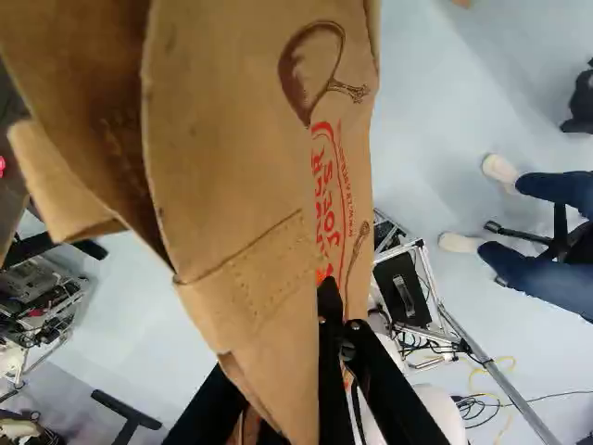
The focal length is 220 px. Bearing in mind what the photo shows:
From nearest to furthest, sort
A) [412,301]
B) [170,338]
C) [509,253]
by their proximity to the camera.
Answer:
[412,301]
[509,253]
[170,338]

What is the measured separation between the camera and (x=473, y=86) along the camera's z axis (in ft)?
3.40

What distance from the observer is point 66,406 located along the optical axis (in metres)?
1.67

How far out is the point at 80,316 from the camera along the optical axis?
1.39 meters

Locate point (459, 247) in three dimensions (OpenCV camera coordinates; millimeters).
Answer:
(852, 87, 1230)

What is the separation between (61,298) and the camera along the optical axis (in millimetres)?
1157

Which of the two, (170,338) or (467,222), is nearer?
(467,222)

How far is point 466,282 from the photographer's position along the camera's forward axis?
4.474 feet

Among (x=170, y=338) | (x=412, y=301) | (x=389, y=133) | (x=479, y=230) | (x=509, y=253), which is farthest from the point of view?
(x=170, y=338)

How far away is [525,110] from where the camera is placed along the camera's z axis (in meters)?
1.07

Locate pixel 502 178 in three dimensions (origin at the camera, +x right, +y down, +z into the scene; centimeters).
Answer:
(101.3, -27.3, 112.9)

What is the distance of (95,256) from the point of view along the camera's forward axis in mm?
1193

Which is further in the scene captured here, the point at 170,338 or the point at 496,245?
the point at 170,338

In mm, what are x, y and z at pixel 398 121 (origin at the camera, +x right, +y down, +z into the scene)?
(452, -532, 1076)

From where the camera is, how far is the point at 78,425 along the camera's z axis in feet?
5.75

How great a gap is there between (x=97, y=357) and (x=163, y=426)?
2.634 ft

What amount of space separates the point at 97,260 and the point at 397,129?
5.889ft

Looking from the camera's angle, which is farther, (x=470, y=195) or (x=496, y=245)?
(x=470, y=195)

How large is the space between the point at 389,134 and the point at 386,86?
0.21 meters

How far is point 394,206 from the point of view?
47.58 inches

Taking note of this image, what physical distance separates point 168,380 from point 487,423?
2.60m

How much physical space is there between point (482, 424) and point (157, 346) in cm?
265.1

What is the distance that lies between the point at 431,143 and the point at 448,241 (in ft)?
1.79
